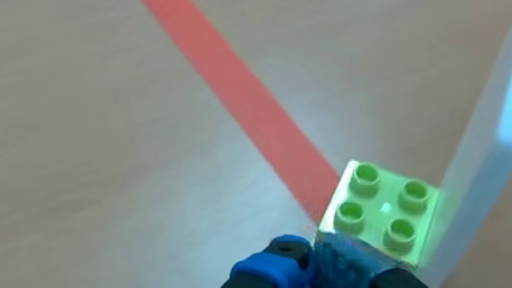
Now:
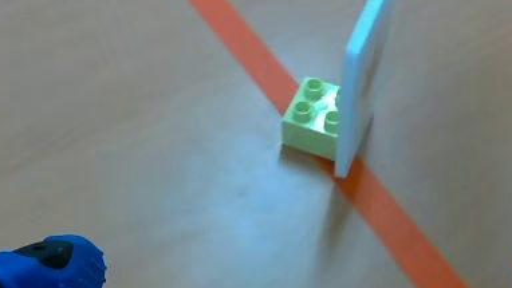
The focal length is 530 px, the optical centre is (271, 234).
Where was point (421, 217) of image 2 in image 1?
out of view
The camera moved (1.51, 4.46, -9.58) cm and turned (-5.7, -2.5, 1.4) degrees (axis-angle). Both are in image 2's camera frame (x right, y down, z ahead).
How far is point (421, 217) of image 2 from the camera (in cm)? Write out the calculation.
Same point in image 1: out of view, so can't triangulate
Estimated depth ≈ 24.6 cm
